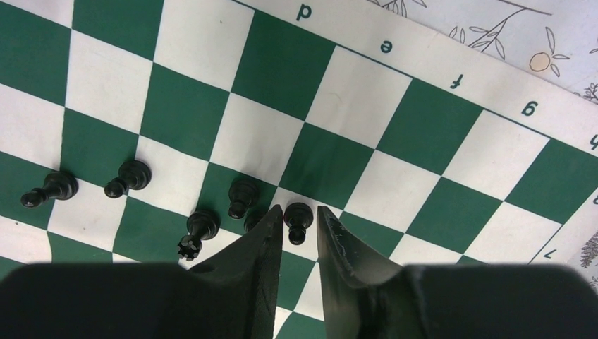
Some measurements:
| the chessboard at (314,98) forward separation from the jaw tips along the gripper's axis | 3 cm |
| the small black pawn at (297,218) range from camera | 16 cm |
